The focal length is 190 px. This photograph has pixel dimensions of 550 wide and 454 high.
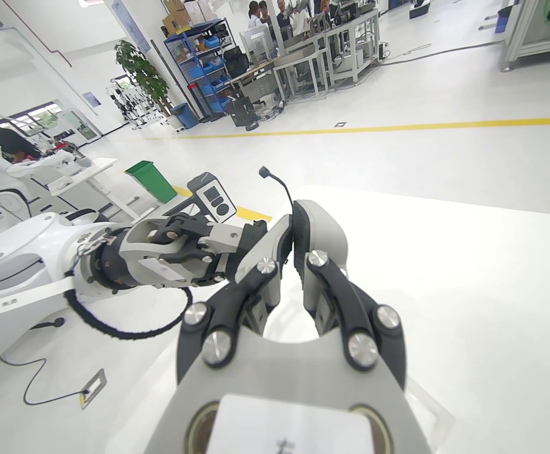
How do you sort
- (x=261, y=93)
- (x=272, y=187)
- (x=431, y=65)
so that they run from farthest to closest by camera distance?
(x=261, y=93)
(x=431, y=65)
(x=272, y=187)

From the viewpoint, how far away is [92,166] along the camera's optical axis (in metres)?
2.089

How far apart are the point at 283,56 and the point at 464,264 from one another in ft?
13.923

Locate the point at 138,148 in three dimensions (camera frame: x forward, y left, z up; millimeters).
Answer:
(4659, 3731, 1561)

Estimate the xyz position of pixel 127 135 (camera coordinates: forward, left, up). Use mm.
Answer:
(5253, 4485, 2100)

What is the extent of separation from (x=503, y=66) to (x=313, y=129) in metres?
2.178

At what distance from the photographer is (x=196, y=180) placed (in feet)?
0.815

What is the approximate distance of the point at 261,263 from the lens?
0.084 meters

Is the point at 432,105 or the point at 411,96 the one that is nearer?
the point at 432,105

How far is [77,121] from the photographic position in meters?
4.873

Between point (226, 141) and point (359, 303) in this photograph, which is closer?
point (359, 303)

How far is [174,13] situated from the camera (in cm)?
364.0

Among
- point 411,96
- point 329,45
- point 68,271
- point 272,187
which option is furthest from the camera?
point 329,45

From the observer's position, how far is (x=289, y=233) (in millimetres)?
112

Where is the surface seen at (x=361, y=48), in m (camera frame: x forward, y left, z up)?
(3.363, -1.221, 2.875)

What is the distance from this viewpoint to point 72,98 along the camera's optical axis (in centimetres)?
469.8

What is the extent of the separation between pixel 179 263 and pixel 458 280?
356 millimetres

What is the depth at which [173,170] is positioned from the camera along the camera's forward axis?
3.103 metres

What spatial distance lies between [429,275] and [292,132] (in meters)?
2.748

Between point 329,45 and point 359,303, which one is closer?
point 359,303

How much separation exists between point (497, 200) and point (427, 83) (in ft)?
7.088

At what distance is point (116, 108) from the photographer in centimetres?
522.7

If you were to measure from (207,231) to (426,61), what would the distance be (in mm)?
4284
